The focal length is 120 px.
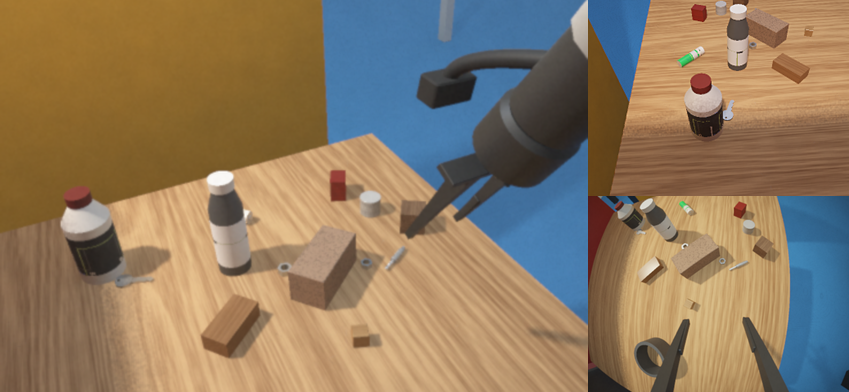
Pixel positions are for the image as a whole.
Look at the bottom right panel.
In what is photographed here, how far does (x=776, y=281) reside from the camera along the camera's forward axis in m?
0.256

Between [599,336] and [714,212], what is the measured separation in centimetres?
59.4

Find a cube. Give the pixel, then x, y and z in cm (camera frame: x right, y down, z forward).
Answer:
[762, 246], at (9.6, -10.1, 23.4)

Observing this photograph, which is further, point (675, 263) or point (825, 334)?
point (825, 334)

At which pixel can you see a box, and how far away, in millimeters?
(696, 256), 228 millimeters

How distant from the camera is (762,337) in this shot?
24.5 cm

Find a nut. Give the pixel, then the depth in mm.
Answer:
(721,260), 267 mm

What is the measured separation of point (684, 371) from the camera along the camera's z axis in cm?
24.8

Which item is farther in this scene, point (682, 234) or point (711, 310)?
point (682, 234)

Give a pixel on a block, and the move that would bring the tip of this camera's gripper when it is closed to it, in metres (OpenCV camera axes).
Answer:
(689, 304), offset (-0.059, -0.006, 0.127)

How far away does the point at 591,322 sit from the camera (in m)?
0.288

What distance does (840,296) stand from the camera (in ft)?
3.140

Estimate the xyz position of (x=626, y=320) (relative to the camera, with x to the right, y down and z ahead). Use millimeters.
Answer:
(-268, 79, 273)

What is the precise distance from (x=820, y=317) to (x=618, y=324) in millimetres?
1588

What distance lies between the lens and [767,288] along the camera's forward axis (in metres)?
0.256

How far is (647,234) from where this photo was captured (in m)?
0.298

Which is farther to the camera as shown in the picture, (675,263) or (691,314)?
(691,314)

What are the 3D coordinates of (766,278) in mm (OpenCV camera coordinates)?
(110, -35, 258)

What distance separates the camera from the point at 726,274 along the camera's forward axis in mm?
266

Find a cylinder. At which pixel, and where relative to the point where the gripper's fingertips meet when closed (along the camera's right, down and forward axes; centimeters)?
(748,227), offset (7.4, -18.4, 12.8)

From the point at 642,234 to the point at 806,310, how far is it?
1376mm

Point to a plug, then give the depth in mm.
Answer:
[739,264], 258 mm

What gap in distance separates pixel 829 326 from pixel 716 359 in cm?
148.0
